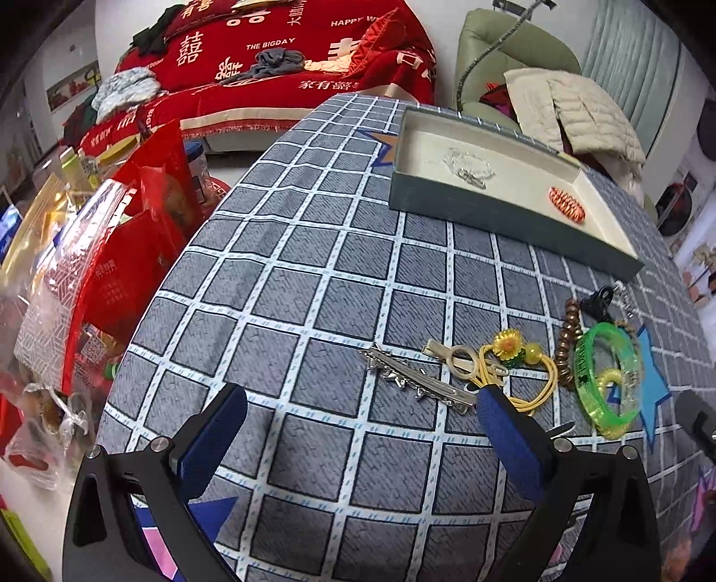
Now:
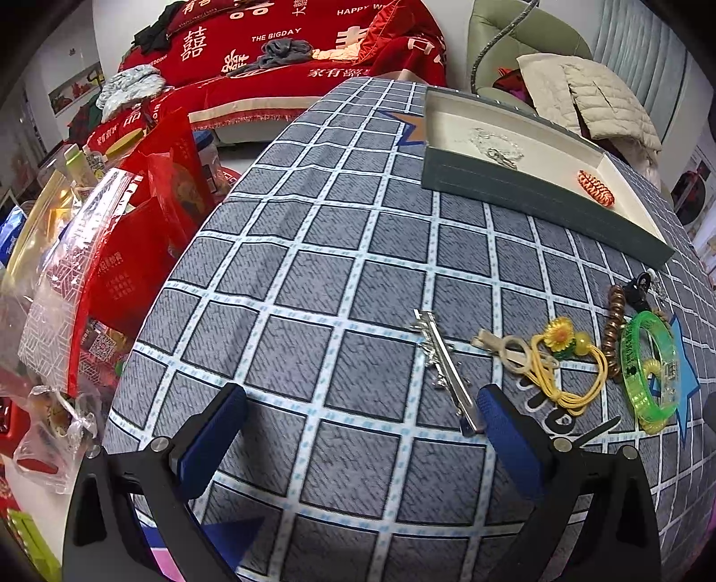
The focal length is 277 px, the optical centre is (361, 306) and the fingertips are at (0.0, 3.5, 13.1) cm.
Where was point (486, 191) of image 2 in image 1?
[450, 211]
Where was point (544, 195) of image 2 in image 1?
[509, 214]
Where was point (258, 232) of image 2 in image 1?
[240, 249]
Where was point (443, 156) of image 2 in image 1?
[408, 180]
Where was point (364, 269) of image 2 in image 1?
[329, 285]
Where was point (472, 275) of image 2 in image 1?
[428, 290]
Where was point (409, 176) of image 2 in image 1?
[379, 197]
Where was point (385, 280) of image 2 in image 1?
[347, 295]
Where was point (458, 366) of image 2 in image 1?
[409, 371]
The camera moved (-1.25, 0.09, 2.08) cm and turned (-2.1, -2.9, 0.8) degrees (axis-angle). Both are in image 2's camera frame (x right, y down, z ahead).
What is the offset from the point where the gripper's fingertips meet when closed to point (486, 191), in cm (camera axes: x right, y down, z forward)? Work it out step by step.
Same point in image 1: (450, 211)
Lens distortion: too large to triangulate
Estimated depth ~ 17.6 cm
Right of the camera ~ 9.2 cm
Down from the camera ~ -8.4 cm
Offset = (right, down, depth) - fingertips = (9.2, -8.4, 17.6) - (0.0, 3.5, 13.1) = (9.2, -11.9, 4.5) cm
Between the fingers? no
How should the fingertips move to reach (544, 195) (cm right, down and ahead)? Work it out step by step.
Same point in image 1: (509, 214)
Lens distortion: too large to triangulate
Estimated depth ~ 16.1 cm
Right of the camera ~ 13.7 cm
Down from the camera ~ -8.2 cm
Offset = (right, down, depth) - fingertips = (13.7, -8.2, 16.1) - (0.0, 3.5, 13.1) = (13.7, -11.7, 3.0) cm
Between the fingers? no
